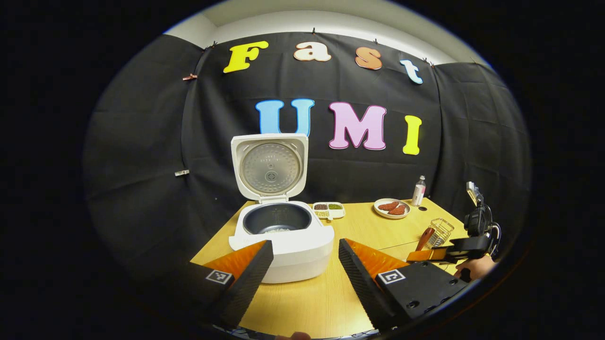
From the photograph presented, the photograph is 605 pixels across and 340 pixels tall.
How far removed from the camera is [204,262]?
1.028 feet

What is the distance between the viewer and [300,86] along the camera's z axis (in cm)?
71.7

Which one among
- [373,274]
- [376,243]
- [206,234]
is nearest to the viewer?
[373,274]

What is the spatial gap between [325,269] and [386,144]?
2.577 feet

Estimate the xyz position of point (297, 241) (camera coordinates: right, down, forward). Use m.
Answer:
(-0.012, 0.152, 0.272)

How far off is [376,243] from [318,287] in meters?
0.28

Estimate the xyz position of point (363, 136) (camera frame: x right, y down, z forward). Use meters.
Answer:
(0.343, -0.241, 0.792)

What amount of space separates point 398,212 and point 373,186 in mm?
281

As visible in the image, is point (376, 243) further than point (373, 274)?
Yes

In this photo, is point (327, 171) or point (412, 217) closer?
point (412, 217)

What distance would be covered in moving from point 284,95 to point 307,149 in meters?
0.50

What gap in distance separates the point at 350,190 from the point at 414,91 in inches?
35.19

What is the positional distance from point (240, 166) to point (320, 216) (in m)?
0.43

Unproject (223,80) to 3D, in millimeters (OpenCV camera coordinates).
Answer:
(-503, -667, 671)

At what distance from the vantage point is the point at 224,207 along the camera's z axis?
0.87m

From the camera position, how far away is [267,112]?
747 millimetres

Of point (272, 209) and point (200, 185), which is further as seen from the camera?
point (200, 185)

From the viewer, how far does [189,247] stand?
2.277 ft

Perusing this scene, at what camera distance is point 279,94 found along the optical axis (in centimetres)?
72.6

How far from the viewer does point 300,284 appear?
0.28 m

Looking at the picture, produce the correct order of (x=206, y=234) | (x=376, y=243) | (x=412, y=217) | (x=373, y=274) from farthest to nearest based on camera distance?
(x=206, y=234) → (x=412, y=217) → (x=376, y=243) → (x=373, y=274)

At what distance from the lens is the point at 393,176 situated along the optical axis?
82.4 centimetres

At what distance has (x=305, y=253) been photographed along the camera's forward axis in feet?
0.83
